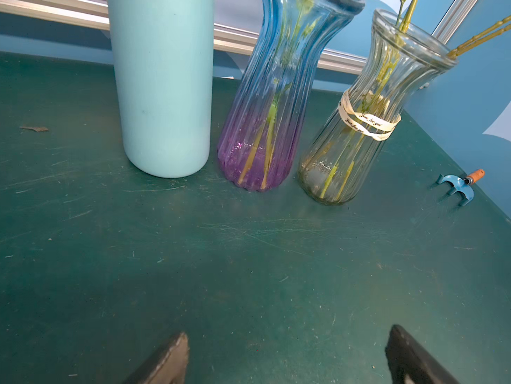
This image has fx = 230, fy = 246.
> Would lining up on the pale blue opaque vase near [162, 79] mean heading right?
No.
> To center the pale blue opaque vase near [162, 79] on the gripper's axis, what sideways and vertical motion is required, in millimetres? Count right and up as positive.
[-106, 80]
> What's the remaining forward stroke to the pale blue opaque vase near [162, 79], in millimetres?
155
